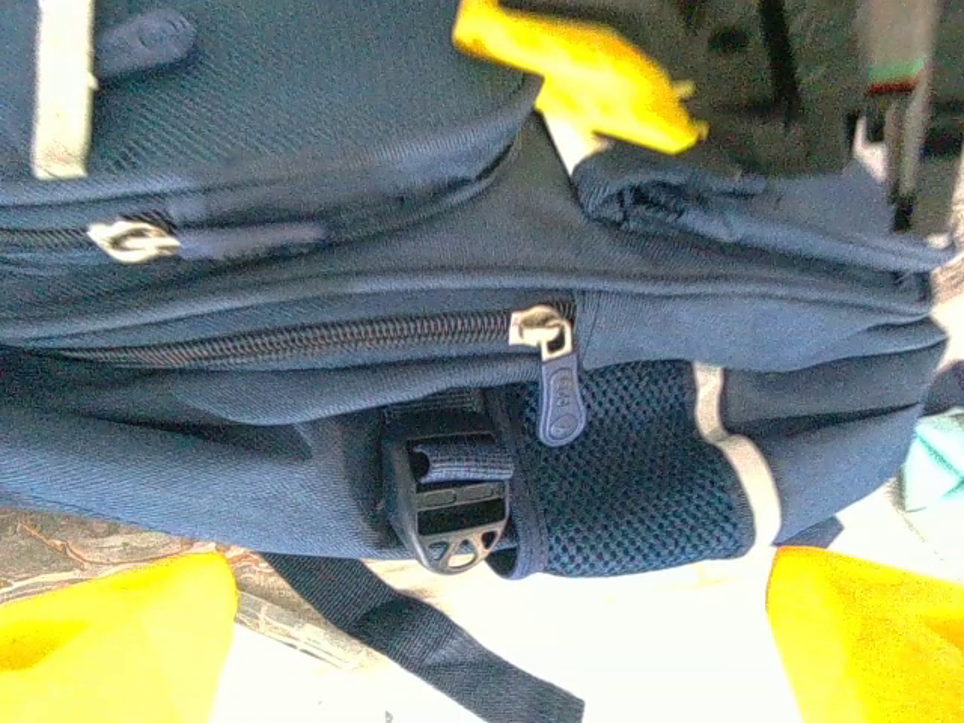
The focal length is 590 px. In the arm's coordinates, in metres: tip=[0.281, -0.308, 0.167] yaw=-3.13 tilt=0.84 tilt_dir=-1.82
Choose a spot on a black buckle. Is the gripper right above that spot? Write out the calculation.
Black buckle: at (449, 509)
Where the gripper would land: (391, 582)
Error right in the picture ≈ 0.003 m
Error up in the picture ≈ 0.017 m
Picture right, in the arm's axes = (cos(yaw), sin(yaw)) = (cos(-3.13), sin(-3.13)) = (-1.000, -0.012)
Picture up, in the arm's axes = (-sin(yaw), cos(yaw)) = (0.012, -1.000)
Move = error right × picture right + error up × picture up = 0.003 × (-1.000, -0.012) + 0.017 × (0.012, -1.000) = (-0.003, -0.017) m
Goal = tip + move = (0.281, -0.308) + (-0.003, -0.017) = (0.278, -0.325) m
Distance to move = √((-0.003)² + (-0.017)²) = 0.017 m
Lined up (within 0.02 m)? 0.017 < 0.02, so yes
